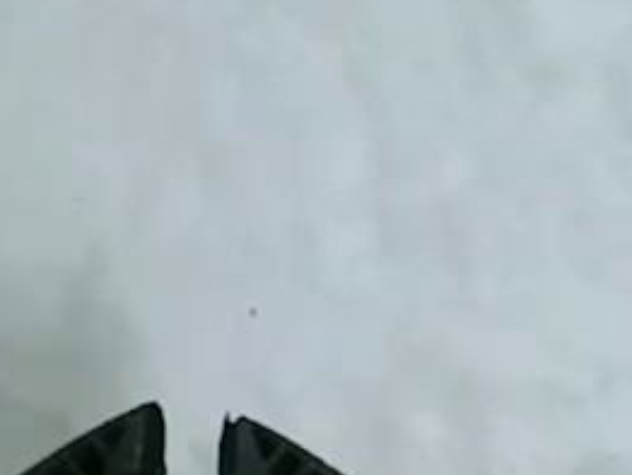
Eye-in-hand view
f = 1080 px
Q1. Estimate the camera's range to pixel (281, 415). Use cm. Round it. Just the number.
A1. 16

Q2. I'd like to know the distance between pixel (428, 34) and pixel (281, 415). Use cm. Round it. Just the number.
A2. 6

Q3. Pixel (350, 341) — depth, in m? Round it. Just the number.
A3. 0.16

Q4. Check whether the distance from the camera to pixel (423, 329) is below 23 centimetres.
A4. yep

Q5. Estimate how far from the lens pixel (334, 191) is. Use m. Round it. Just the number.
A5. 0.16

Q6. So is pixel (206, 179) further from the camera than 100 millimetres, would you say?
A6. yep

